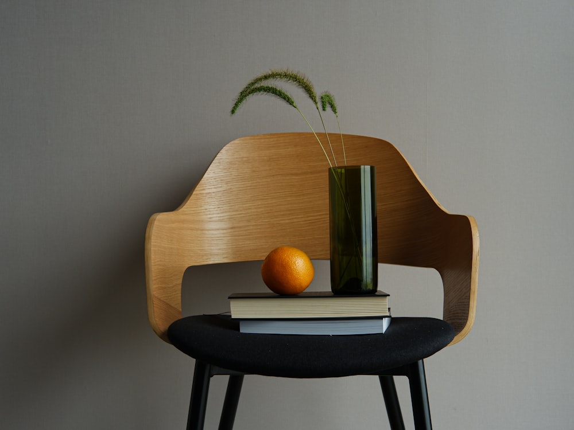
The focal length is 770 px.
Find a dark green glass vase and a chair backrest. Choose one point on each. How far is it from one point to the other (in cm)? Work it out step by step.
Dark green glass vase: pixel (353, 229), depth ~ 123.4 cm
Chair backrest: pixel (299, 218), depth ~ 146.5 cm
Difference across the image ~ 8.5 cm
Depth difference = 146.5 - 123.4 = 23.1 cm
Total distance = sqrt(difference across the image**2 + depth difference**2) = sqrt(8.5**2 + 23.1**2) = 24.6 cm
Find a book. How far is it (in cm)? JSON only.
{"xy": [307, 305], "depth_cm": 113.9}
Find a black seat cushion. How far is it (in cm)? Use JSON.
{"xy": [307, 350], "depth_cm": 105.8}
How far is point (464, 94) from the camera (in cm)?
162.6
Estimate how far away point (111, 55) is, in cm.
163.6
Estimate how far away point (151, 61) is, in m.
1.63
